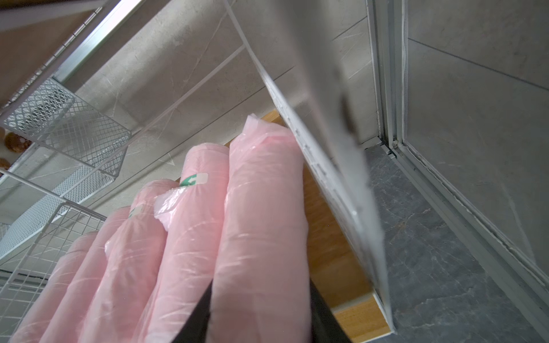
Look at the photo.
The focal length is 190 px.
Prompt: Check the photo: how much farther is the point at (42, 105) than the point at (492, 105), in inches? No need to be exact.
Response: Around 2in, I think.

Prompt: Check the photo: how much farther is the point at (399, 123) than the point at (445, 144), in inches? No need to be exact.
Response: Around 3in, I think.

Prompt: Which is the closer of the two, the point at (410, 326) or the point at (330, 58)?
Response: I'd say the point at (410, 326).

